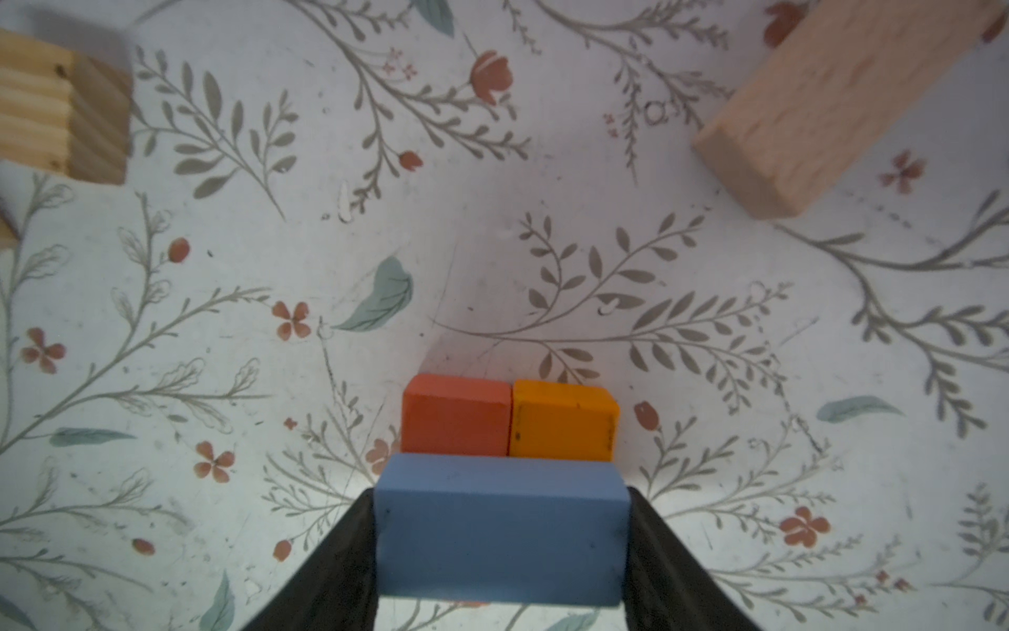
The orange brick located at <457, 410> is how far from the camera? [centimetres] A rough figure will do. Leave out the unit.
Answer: 9
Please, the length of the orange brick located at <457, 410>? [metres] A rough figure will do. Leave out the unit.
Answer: 0.03
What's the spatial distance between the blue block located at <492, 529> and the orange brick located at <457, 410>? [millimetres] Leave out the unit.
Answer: 27
